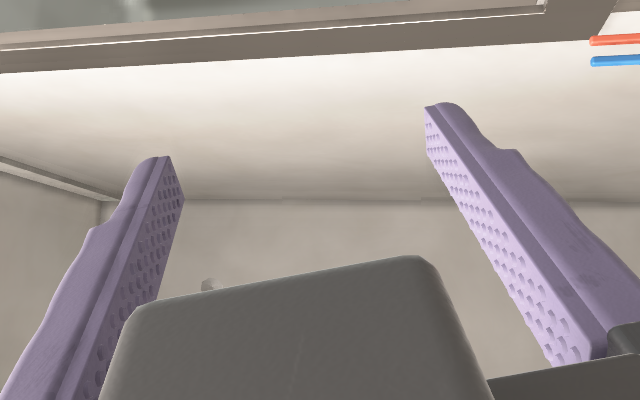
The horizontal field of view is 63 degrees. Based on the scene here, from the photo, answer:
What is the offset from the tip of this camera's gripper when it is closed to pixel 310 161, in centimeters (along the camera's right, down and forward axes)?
(-2.1, -9.4, 129.8)

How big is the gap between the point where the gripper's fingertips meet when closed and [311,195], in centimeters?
179.7

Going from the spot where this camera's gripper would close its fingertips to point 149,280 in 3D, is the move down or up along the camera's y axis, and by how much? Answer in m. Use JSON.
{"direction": "down", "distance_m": 0.034}

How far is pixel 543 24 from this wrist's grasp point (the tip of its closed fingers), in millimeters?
621

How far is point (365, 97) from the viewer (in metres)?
0.978

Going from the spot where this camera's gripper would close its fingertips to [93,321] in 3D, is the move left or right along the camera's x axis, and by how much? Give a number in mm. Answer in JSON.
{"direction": "left", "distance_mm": 38}

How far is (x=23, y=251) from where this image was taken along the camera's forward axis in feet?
5.899

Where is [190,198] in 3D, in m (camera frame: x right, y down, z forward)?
(-0.540, -0.006, 2.162)

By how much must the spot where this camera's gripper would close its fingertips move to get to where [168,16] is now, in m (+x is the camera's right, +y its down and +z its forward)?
(-0.194, -0.228, 0.519)

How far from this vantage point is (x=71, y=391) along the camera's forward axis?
86mm

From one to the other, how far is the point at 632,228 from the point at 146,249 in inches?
78.37

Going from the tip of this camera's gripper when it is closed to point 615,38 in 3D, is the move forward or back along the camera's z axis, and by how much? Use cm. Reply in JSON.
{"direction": "forward", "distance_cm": 40.9}

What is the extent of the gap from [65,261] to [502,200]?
215.9cm

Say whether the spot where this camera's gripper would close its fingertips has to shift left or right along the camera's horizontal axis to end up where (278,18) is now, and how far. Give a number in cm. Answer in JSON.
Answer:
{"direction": "left", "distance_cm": 5.0}

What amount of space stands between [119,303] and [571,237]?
0.091 metres

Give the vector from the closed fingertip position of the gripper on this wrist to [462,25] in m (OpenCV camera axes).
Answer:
(0.194, -0.215, 0.516)

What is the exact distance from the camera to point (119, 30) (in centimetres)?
75.4

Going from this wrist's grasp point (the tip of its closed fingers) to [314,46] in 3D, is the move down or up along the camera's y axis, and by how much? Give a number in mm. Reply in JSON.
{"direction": "up", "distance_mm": 211}

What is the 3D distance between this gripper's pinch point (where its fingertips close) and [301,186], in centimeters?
164.4

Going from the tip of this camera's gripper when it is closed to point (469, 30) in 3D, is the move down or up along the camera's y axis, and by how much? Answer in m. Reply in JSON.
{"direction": "up", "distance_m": 0.212}
